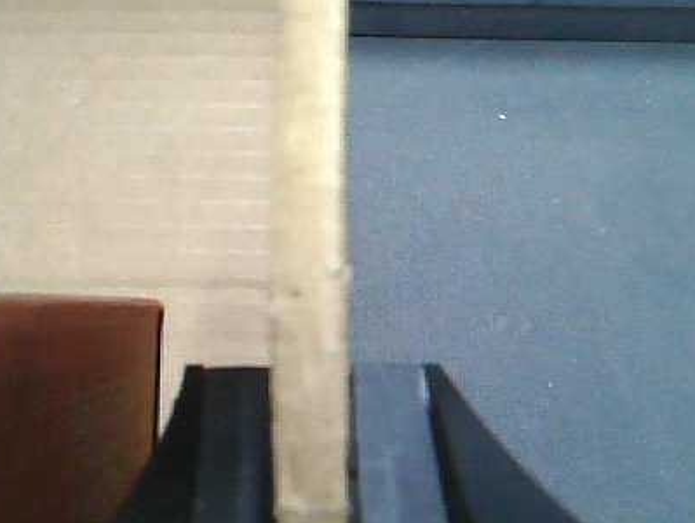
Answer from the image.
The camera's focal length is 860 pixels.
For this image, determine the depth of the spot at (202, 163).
The depth is 27.6cm.

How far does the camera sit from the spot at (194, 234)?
Looks like 27.3cm.

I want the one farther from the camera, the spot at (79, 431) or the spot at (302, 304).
The spot at (79, 431), it's more distant.

